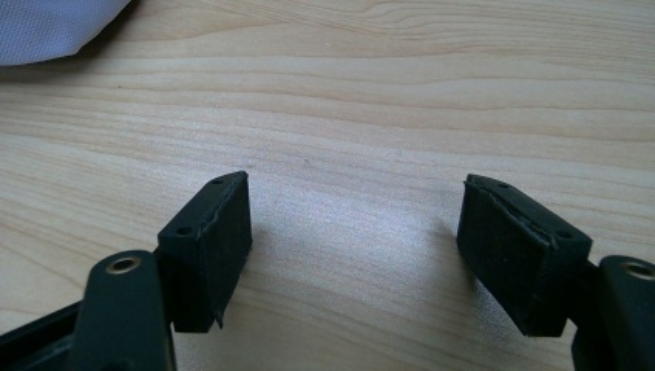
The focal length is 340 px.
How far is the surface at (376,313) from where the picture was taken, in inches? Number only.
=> 3.8
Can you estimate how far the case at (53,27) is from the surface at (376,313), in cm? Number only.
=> 15.4
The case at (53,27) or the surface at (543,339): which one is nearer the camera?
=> surface at (543,339)
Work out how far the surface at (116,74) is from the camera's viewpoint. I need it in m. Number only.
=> 0.140
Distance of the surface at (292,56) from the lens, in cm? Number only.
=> 14.5
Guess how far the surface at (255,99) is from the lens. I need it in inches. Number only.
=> 5.2
